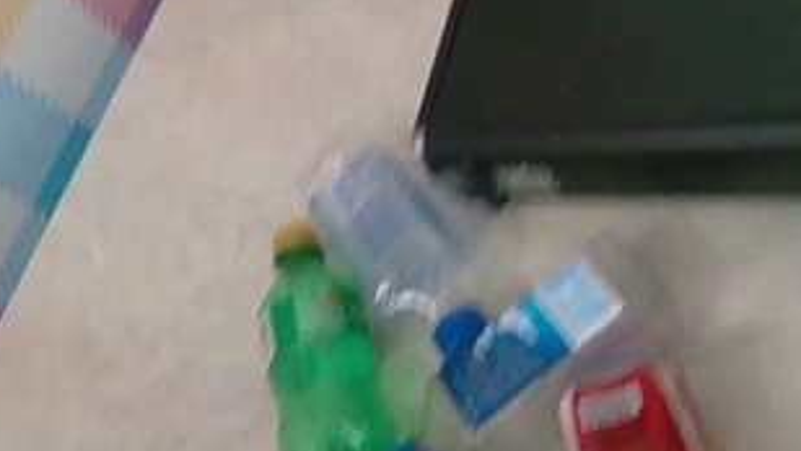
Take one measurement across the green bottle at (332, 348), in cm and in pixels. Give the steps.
Real span ≈ 5.7 cm
Edges: (268, 365), (371, 338)
Span in the image = √((371 − 268)² + (365 − 338)²) = 106 px
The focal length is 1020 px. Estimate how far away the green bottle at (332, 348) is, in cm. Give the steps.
Depth = focal length × real span ÷ span in the image = 1020 × 5.7 ÷ 106 = 54.8 cm
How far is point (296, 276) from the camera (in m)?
0.574
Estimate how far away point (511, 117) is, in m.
0.524
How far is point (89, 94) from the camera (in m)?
0.906
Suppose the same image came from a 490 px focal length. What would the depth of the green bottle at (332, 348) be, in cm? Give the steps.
Depth = focal length × real span ÷ span in the image = 490 × 5.7 ÷ 106 = 26.3 cm
